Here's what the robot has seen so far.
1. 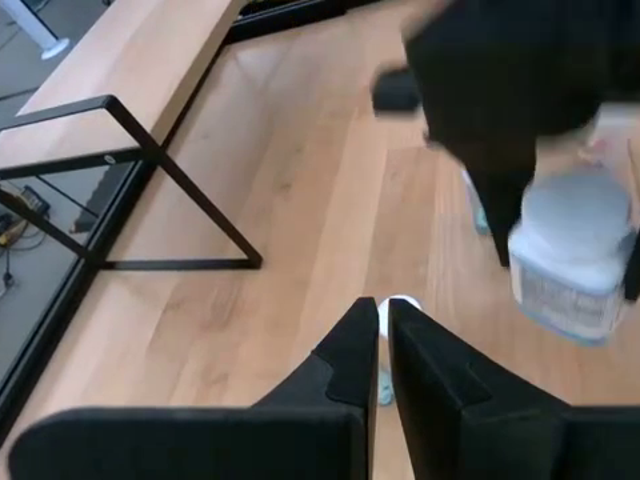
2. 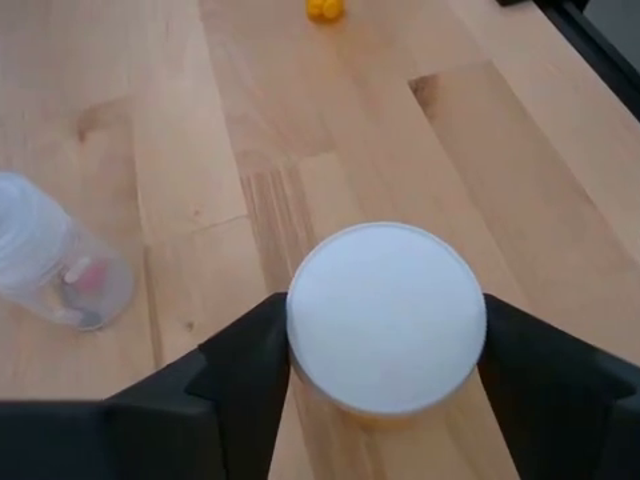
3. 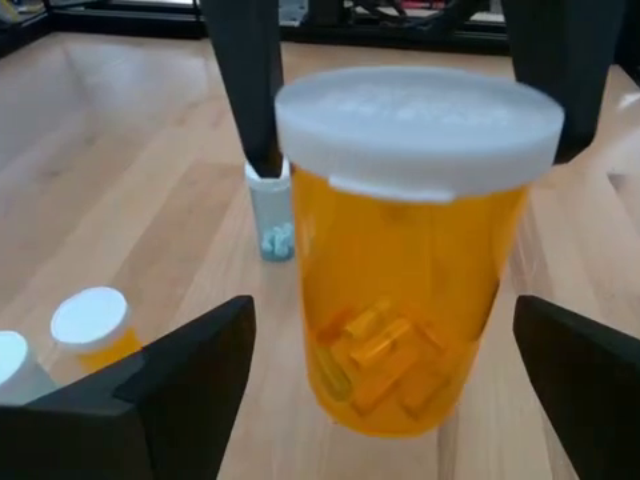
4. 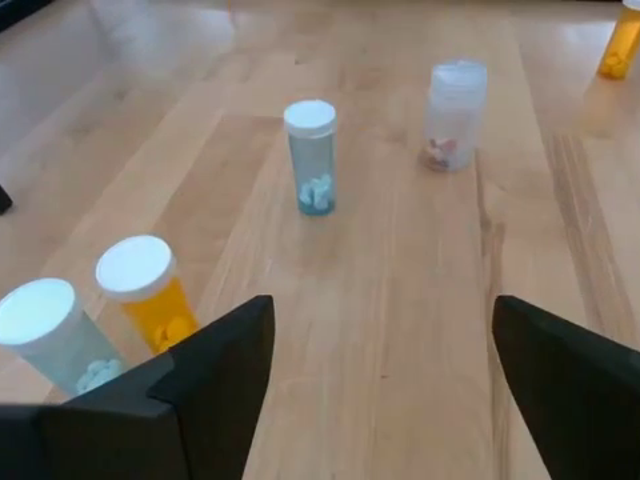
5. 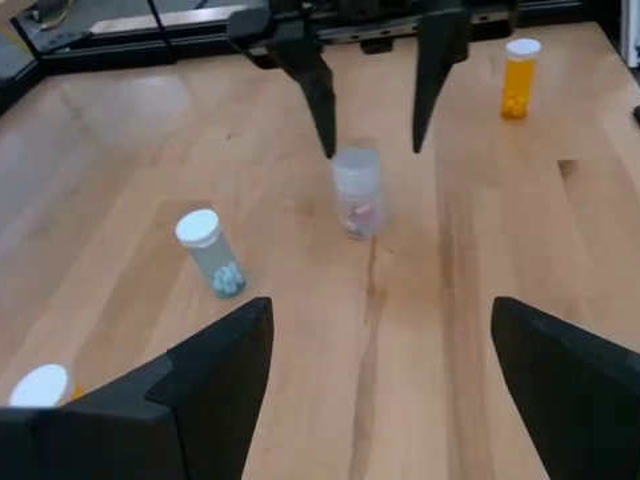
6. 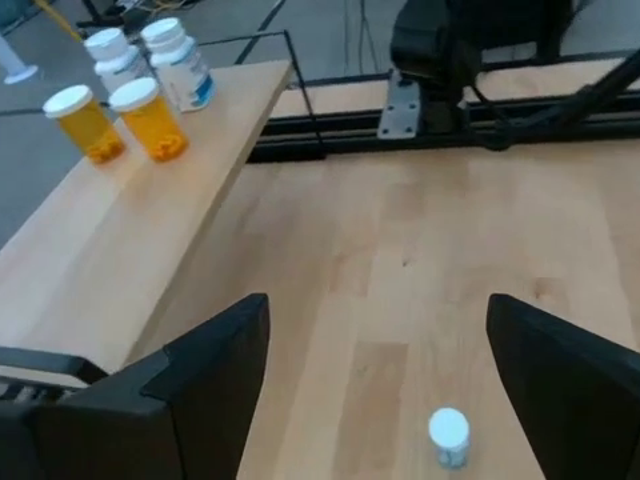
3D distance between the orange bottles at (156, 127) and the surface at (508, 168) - 38.5 centimeters
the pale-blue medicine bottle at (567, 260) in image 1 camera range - 16.5 centimeters
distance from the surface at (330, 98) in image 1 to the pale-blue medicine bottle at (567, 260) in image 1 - 37.2 centimeters
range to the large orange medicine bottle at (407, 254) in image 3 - 5.9 centimeters
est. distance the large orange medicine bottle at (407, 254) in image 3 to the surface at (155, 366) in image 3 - 4.4 centimeters
